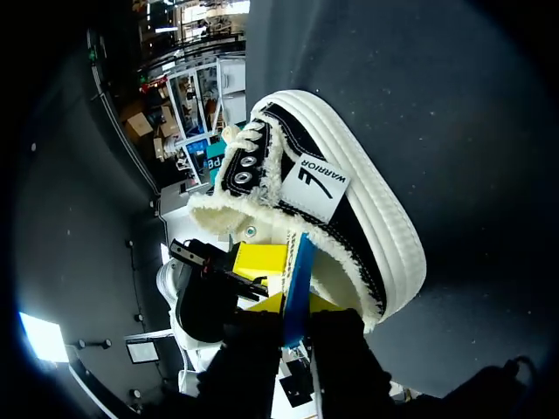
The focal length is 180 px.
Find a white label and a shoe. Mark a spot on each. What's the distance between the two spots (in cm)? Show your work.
White label: pixel (315, 185), depth ≈ 10.2 cm
Shoe: pixel (292, 161), depth ≈ 11.9 cm
Difference across the image ≈ 2.4 cm
Depth difference = 11.9 - 10.2 = 1.7 cm
Total distance = √(difference across the image² + depth difference²) = √(2.4² + 1.7²) = 2.9 cm
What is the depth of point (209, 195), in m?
0.110
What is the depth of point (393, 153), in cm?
9.7
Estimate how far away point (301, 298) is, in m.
0.086
